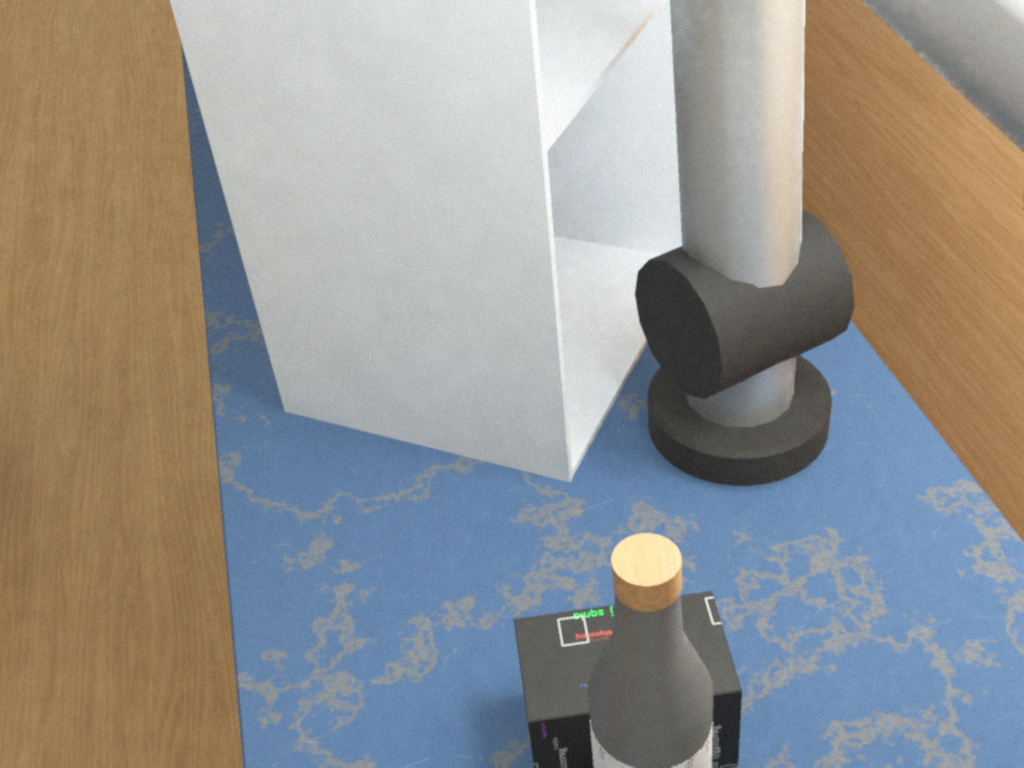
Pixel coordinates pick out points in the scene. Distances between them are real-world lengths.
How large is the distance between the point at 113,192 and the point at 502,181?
104.39 inches

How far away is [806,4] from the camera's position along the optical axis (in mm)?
1443

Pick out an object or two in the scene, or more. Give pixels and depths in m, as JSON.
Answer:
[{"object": "bottle", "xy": [649, 669], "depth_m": 0.555}]

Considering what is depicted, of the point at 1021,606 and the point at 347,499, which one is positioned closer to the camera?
the point at 1021,606

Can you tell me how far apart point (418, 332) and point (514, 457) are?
12.0 cm

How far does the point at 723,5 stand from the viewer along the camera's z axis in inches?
27.17

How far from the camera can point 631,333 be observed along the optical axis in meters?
1.015

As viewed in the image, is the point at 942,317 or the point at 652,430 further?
the point at 942,317

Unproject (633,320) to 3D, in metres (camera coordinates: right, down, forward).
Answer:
(0.102, -0.053, 1.028)

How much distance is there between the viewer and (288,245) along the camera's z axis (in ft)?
2.832

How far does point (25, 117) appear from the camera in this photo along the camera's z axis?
354.4 cm

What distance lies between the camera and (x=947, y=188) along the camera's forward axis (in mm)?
1220

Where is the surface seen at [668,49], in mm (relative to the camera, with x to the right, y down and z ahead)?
(123, -263, 968)

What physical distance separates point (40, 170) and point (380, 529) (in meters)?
2.766

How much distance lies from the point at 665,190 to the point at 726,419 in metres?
0.263

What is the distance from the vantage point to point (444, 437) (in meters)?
0.925

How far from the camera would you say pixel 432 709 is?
2.488 feet

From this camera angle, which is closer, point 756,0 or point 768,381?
point 756,0
